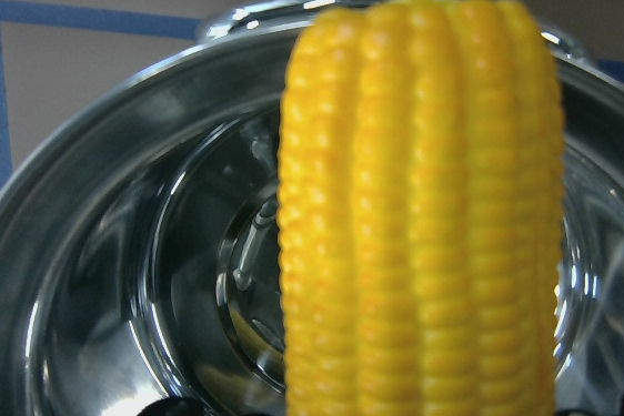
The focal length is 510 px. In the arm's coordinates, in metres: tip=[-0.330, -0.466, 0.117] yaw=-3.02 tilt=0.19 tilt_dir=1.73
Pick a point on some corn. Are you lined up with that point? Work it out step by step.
Corn: pixel (420, 152)
Going straight down, the gripper lands at: (379, 232)
Gap right in the image ≈ -0.001 m
Gap up in the image ≈ 0.082 m
Image right, in the arm's axes = (cos(yaw), sin(yaw)) = (cos(-3.02), sin(-3.02)) = (-0.993, -0.121)
Image up, in the arm's axes = (-sin(yaw), cos(yaw)) = (0.121, -0.993)
Move = gap right × image right + gap up × image up = -0.001 × (-0.993, -0.121) + 0.082 × (0.121, -0.993) = (0.011, -0.081) m
Goal = tip + move = (-0.330, -0.466) + (0.011, -0.081) = (-0.319, -0.547) m
Distance to move = √(0.011² + (-0.081)²) = 0.082 m
Lined up (within 0.02 m)? 0.082 ≥ 0.02, so no
